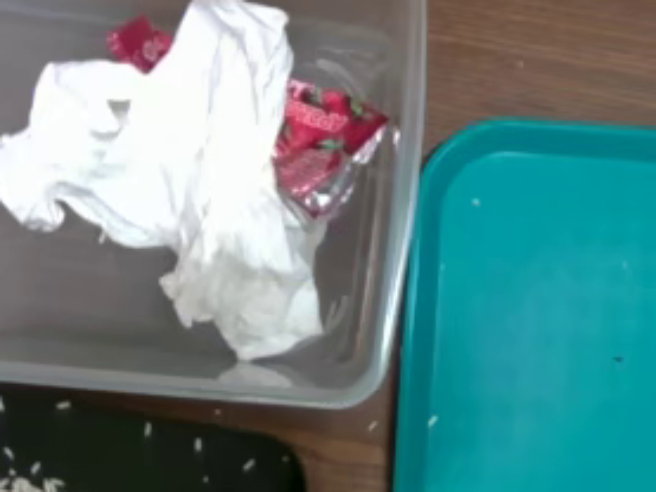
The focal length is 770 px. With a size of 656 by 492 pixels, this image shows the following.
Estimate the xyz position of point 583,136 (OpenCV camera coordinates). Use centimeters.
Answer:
(13.1, -5.7, 38.5)

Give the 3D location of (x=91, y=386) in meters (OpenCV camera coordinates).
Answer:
(-0.105, 0.064, 0.361)

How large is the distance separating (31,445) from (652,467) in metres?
0.309

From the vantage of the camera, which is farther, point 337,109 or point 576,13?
point 576,13

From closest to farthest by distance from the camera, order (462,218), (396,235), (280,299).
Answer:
(396,235) < (280,299) < (462,218)

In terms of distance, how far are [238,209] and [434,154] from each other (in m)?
0.103

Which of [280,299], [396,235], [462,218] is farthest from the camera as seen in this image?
[462,218]

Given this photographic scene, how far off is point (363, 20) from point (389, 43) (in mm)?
23

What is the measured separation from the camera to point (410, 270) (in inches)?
15.04

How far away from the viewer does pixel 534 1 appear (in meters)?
0.406

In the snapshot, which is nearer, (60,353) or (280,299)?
(280,299)

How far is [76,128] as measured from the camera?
14.85 inches

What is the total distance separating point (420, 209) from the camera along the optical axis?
38.4 centimetres

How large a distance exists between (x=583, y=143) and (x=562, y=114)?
21 millimetres

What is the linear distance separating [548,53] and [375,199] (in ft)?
0.404

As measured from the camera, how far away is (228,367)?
1.263 ft

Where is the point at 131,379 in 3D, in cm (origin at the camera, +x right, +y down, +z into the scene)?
(-8.9, 6.2, 36.5)

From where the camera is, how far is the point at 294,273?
0.356m

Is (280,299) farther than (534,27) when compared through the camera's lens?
No

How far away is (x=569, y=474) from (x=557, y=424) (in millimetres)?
26

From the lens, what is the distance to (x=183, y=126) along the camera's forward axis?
357 mm

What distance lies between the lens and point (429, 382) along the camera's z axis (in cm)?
38.3

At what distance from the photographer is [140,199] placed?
369mm
